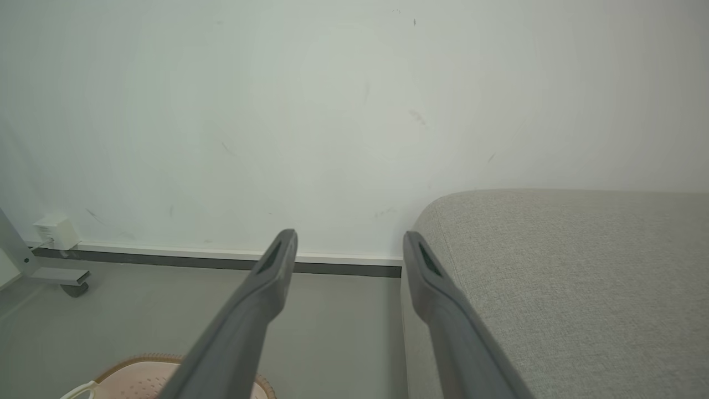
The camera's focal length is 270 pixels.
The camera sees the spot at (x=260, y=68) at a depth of 51.8 cm.
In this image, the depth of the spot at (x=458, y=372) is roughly 5.9 cm.
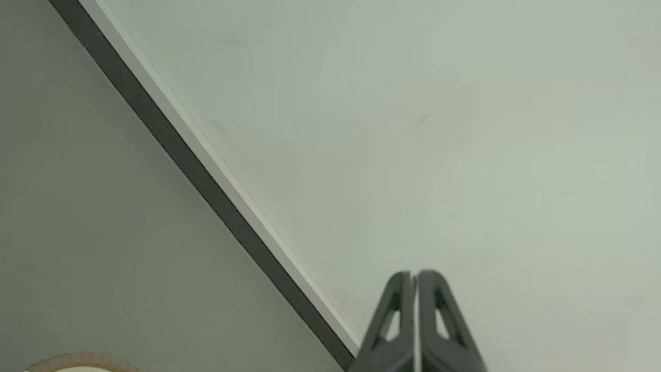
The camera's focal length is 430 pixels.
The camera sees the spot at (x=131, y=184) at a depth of 64.6 cm.
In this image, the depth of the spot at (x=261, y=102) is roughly 64.3 cm.
